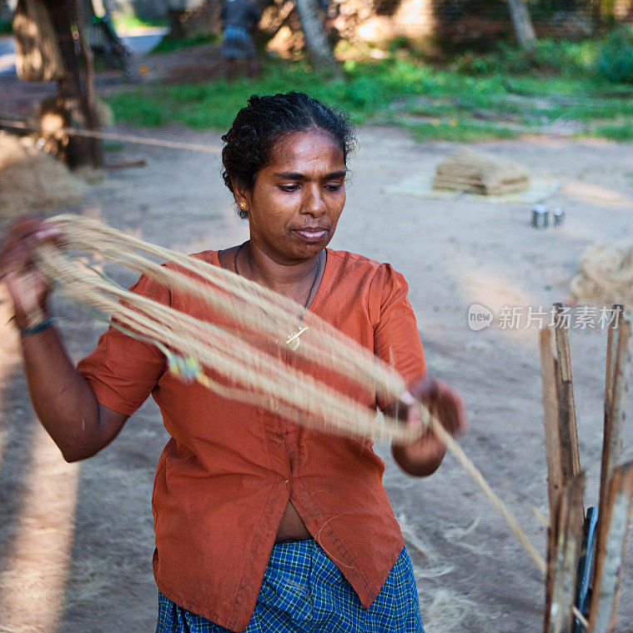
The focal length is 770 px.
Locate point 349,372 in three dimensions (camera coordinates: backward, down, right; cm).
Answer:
(-134, 10, 6)

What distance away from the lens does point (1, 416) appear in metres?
3.44

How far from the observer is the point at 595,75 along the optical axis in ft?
42.1

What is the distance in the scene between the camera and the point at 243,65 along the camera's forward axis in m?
14.8

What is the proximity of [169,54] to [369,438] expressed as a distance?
1759cm

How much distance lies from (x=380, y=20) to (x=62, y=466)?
1386 cm

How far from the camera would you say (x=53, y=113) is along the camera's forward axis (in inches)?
313

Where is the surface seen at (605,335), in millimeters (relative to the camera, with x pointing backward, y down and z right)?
(-4205, 104, 1568)

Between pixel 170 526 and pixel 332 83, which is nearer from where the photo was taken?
pixel 170 526

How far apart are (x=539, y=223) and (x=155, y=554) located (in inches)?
193

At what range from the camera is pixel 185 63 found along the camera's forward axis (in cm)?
1642

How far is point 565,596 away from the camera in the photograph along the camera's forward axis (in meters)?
0.98

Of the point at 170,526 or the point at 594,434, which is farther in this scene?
the point at 594,434

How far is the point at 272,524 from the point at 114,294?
0.50 meters

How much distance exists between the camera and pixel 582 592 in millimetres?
1106

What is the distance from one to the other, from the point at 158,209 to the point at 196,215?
1.38ft

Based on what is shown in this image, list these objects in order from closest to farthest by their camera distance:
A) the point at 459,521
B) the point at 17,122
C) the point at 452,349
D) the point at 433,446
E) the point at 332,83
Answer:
the point at 433,446 < the point at 459,521 < the point at 452,349 < the point at 17,122 < the point at 332,83

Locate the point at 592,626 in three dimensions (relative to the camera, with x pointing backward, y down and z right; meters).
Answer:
(-0.99, 0.40, 0.35)

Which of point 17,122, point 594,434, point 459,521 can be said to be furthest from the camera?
point 17,122

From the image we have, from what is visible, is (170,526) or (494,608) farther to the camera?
(494,608)

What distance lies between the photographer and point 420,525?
2.70m

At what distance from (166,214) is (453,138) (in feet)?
14.0

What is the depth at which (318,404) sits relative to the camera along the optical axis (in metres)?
1.22
